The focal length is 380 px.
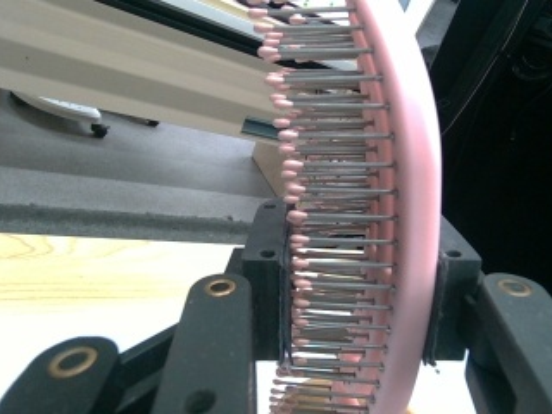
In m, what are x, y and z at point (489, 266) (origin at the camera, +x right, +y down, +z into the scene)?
(0.745, 0.208, 1.252)

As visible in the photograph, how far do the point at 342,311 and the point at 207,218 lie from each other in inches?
54.98

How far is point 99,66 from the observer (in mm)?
1102

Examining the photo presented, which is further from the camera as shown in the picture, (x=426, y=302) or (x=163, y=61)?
(x=163, y=61)

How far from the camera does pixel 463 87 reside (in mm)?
1171

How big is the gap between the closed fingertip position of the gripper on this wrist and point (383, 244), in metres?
0.032

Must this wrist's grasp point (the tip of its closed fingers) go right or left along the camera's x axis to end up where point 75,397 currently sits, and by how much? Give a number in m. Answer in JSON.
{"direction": "left", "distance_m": 0.045}

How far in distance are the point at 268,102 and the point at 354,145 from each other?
1.313m

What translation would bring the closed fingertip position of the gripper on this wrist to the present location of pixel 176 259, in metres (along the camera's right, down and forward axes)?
(-0.103, 0.038, 0.219)

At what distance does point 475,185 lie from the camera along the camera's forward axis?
4.464 ft

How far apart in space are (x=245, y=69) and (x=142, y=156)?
2.217 feet

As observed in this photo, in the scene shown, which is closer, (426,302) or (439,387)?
(426,302)

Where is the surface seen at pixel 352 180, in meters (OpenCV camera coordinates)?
(0.018, -0.006, 0.088)

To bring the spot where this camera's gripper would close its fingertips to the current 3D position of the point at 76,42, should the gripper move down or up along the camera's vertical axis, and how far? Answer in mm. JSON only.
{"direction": "up", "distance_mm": 453}

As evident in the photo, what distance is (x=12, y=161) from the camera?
4.318ft

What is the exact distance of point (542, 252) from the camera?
1.097m

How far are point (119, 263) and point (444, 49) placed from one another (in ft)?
3.973

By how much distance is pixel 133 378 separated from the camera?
6.6cm

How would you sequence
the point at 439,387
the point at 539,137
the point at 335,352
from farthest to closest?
the point at 539,137 → the point at 439,387 → the point at 335,352

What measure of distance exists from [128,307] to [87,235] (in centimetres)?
103.2

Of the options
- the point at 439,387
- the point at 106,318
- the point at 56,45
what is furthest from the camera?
the point at 56,45

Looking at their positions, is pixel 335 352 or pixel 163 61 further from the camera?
pixel 163 61

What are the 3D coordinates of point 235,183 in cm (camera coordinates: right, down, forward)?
(-18.3, -10.8, 175.9)

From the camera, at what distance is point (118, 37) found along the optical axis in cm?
107.1

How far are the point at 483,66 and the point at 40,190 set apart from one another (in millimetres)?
1457

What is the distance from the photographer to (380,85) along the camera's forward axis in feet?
0.255

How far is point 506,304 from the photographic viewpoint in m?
0.065
